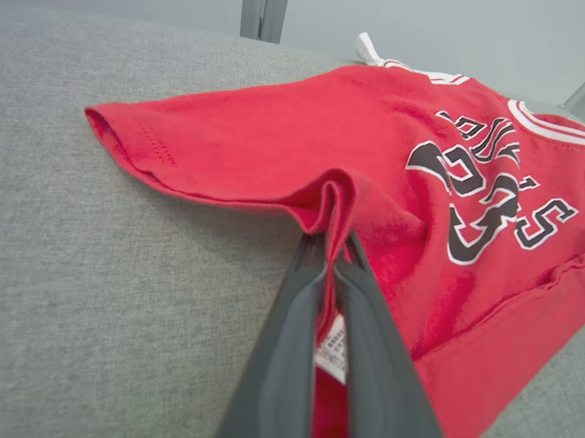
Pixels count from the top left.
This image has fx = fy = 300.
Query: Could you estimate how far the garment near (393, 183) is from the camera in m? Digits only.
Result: 0.182
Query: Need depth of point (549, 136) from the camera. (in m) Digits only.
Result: 0.253
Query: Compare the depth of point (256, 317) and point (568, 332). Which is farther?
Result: point (568, 332)
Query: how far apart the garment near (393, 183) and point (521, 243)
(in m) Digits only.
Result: 0.095
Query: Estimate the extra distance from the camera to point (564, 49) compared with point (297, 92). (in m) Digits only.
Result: 0.447
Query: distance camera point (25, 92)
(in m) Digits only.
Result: 0.168
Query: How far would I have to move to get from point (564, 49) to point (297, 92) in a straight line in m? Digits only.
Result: 0.910
